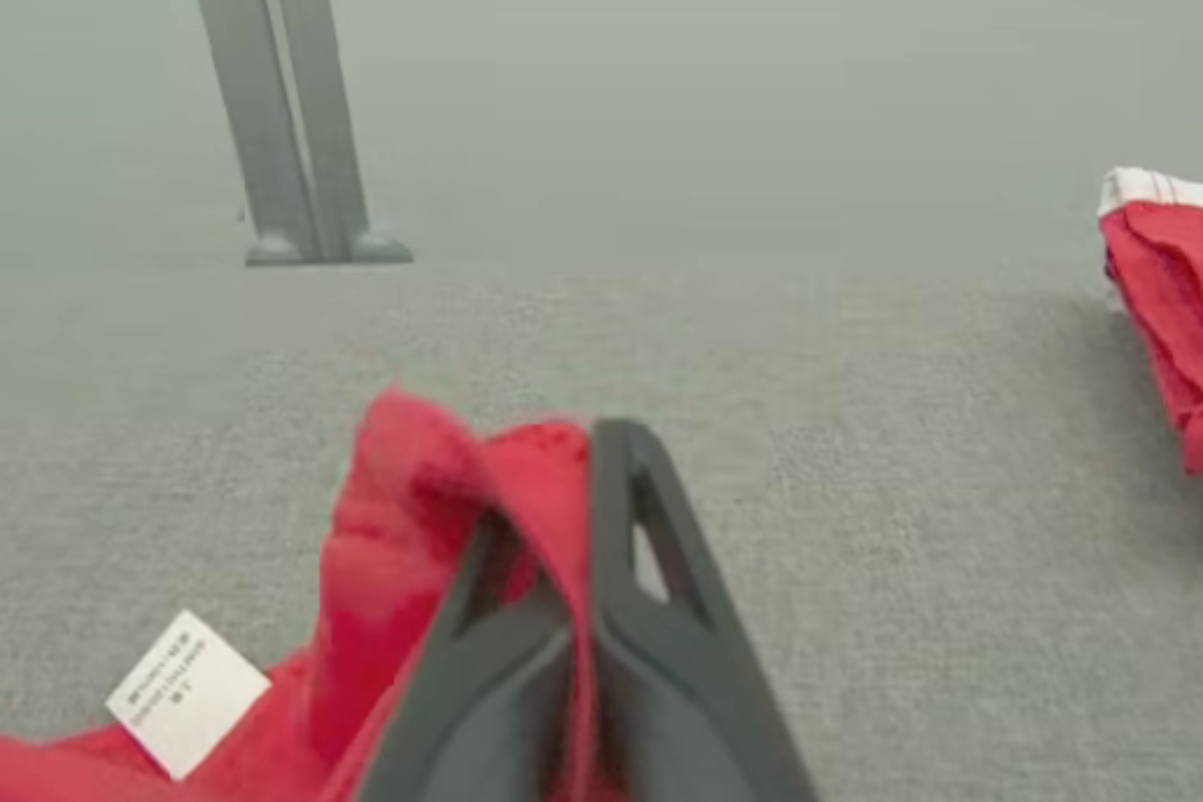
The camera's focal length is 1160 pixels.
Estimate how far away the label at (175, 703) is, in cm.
23.5
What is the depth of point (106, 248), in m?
0.777
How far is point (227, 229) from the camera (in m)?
0.765
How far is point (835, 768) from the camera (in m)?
0.232
